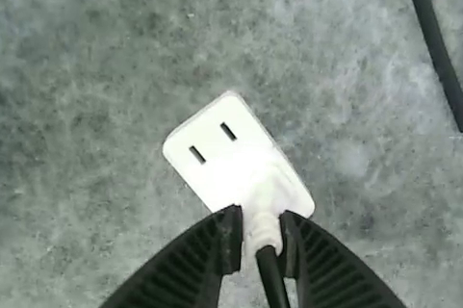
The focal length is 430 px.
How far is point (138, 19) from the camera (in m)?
0.131
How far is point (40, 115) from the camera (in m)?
0.138
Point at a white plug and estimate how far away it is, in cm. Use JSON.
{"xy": [223, 153], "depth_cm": 14.3}
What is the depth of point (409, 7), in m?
0.133
